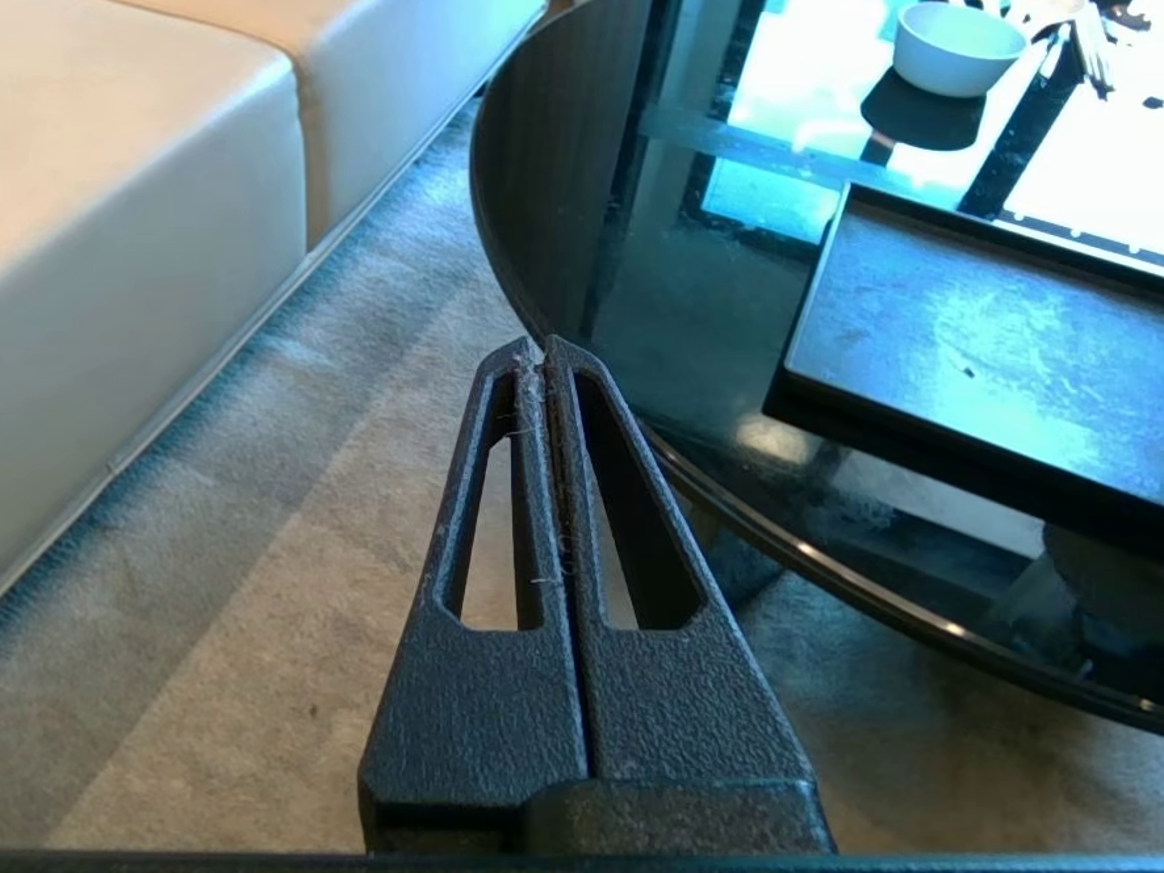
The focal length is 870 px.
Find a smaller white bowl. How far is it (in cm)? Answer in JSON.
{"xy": [955, 45], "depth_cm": 85.3}
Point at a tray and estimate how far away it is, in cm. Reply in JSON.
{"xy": [1017, 374], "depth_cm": 55.2}
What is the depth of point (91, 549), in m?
0.94
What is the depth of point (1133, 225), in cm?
69.4
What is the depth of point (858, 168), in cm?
72.6
